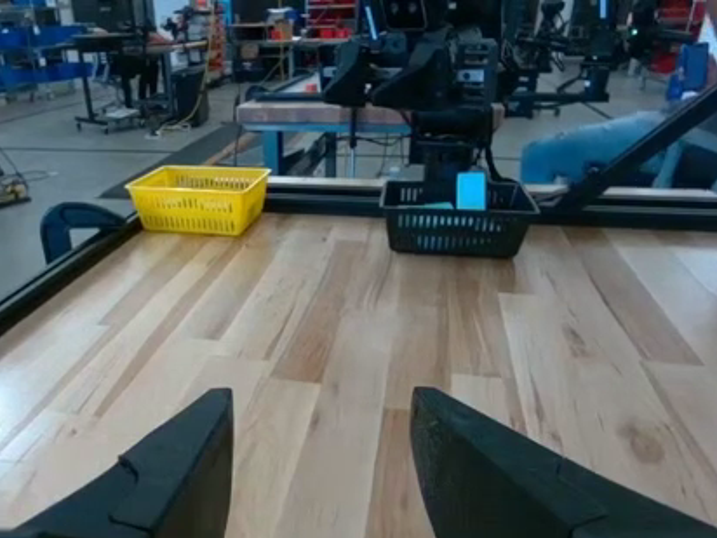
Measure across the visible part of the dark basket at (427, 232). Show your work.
Physical size ≈ 13.7 cm
Edges: (387, 219), (529, 219)
Apparent size = 529 − 387 = 142 px
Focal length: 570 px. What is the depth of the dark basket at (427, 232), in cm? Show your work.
Depth = focal length × physical size ÷ apparent size = 570 × 13.7 ÷ 142 = 55.0 cm
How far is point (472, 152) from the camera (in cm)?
66.0
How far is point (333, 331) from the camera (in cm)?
45.4
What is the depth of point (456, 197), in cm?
65.3
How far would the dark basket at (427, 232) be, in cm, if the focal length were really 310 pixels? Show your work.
Depth = focal length × physical size ÷ apparent size = 310 × 13.7 ÷ 142 = 29.9 cm
